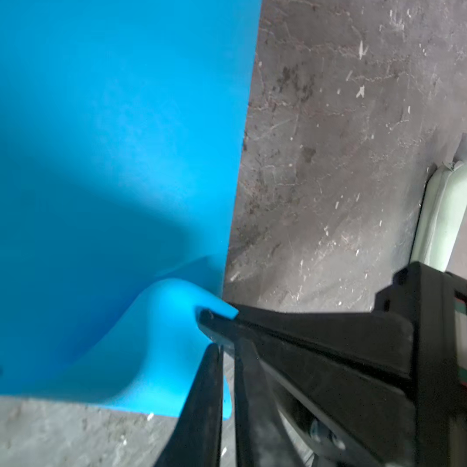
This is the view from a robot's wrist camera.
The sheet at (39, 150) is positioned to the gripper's left.
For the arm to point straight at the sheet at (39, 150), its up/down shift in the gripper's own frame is 64 millimetres up.
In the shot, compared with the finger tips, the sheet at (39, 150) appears higher.
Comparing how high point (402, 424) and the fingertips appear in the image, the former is lower.
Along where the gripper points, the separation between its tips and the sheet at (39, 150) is 8 millimetres.
